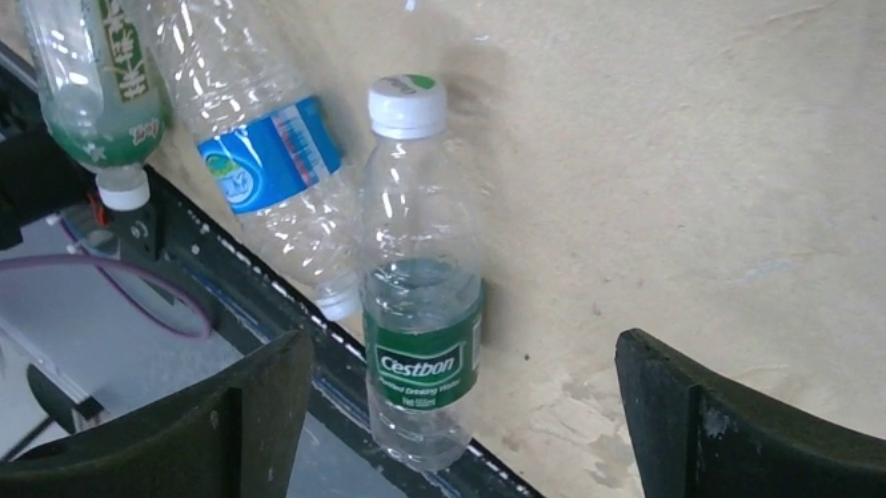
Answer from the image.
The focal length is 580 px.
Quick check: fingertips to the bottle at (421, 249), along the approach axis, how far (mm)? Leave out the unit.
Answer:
93
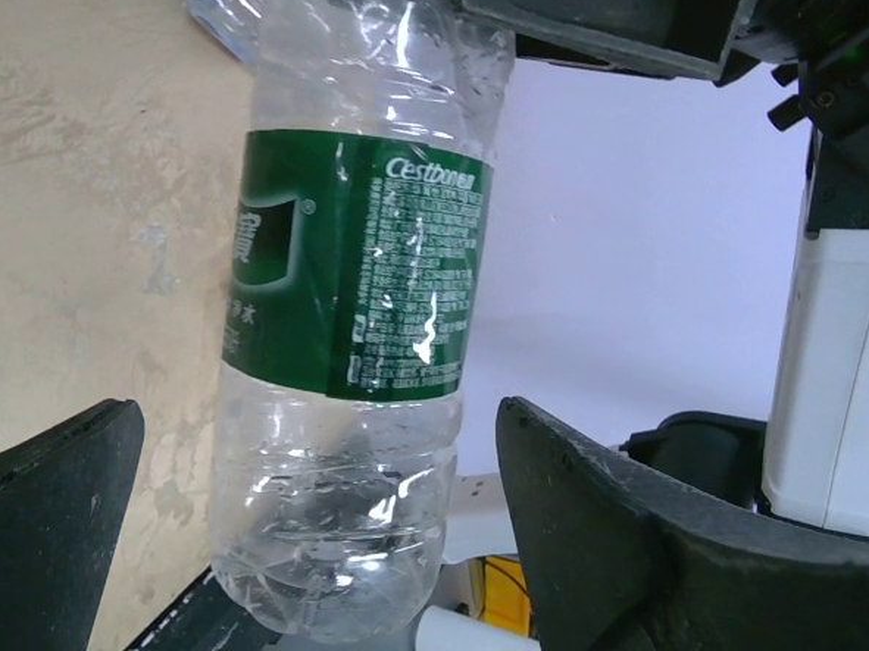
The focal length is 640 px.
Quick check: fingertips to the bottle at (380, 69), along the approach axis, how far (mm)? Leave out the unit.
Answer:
45
